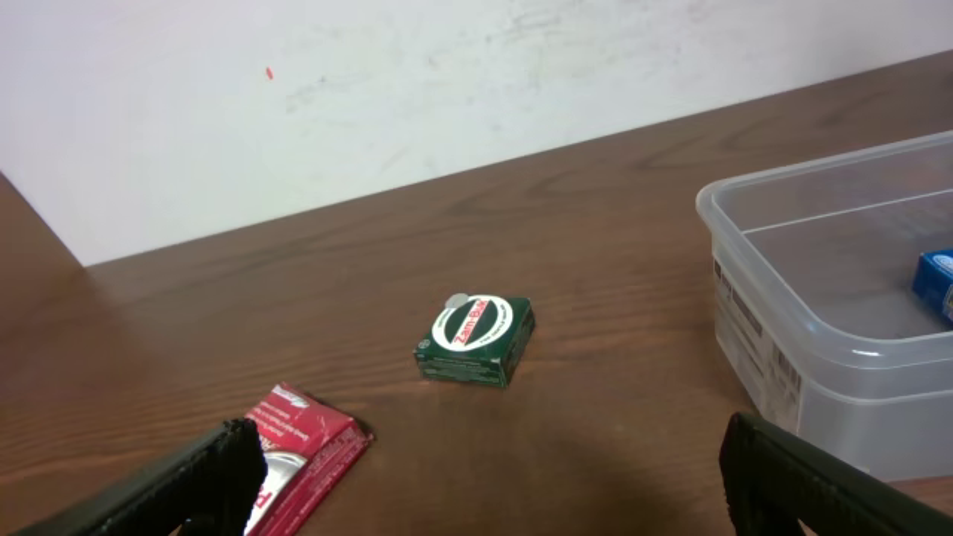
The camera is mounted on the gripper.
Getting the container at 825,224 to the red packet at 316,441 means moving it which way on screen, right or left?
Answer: left
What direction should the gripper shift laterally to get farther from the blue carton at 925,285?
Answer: left
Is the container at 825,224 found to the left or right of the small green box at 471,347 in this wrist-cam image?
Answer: right
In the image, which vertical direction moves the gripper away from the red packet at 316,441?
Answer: up
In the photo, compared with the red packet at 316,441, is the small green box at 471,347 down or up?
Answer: up
